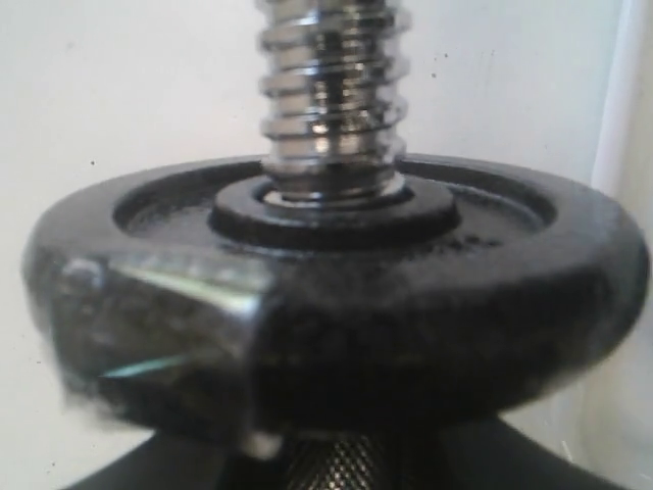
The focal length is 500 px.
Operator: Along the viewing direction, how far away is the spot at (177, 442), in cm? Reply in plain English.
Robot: The spot at (177, 442) sits 7.1 centimeters from the camera.
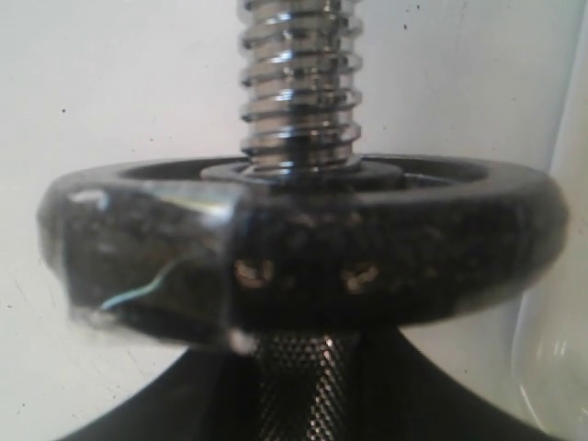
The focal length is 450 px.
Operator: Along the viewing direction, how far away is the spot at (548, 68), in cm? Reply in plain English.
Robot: The spot at (548, 68) sits 14.3 centimeters from the camera.
